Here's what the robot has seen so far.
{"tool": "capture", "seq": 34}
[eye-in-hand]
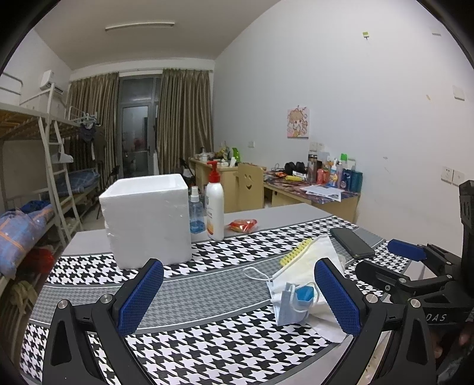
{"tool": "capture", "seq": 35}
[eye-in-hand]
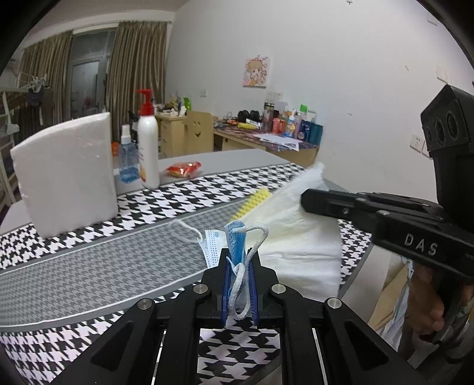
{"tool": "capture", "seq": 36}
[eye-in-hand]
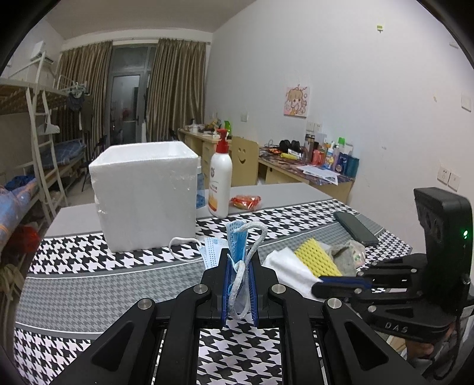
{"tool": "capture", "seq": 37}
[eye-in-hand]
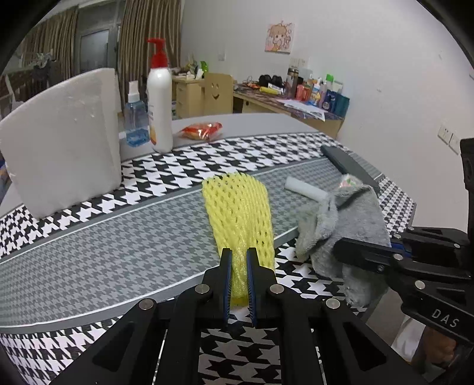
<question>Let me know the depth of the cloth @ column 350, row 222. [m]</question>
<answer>0.12 metres.</answer>
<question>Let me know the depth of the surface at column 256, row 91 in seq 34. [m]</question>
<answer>2.08 metres.</answer>
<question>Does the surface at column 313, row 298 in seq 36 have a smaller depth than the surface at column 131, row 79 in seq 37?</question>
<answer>Yes.</answer>
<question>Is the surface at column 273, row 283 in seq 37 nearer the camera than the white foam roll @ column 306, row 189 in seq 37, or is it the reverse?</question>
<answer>The surface at column 273, row 283 in seq 37.</answer>
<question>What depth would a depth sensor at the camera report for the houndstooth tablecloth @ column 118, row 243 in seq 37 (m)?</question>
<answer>0.15 metres.</answer>
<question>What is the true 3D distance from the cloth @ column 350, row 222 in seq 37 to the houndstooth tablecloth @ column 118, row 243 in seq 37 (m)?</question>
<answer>0.21 metres.</answer>
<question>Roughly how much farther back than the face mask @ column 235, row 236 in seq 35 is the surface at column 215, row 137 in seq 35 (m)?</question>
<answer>1.00 metres.</answer>
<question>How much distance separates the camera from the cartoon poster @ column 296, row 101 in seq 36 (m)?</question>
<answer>1.44 metres.</answer>
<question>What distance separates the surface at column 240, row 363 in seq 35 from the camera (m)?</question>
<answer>0.11 metres.</answer>
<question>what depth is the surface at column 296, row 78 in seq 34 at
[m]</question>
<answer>1.43 metres.</answer>
